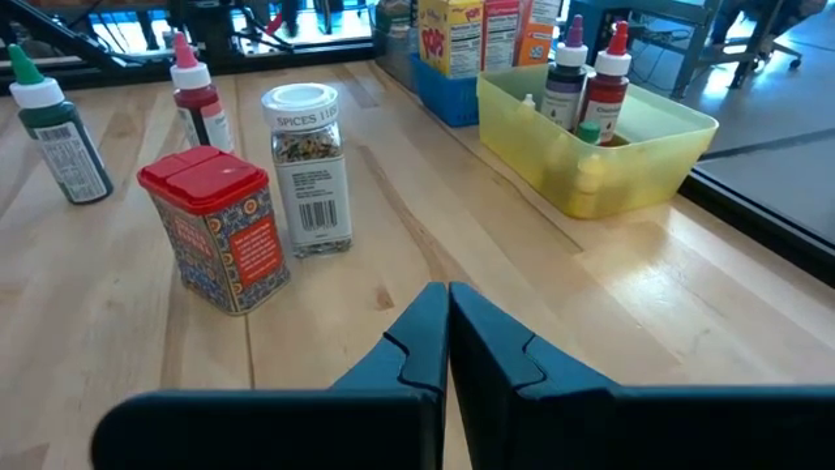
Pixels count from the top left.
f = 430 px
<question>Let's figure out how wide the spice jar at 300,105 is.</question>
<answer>Roughly 4.1 cm.</answer>
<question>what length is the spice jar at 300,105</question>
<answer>Roughly 11.1 cm.</answer>
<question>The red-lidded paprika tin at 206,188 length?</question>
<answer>Roughly 9.8 cm.</answer>
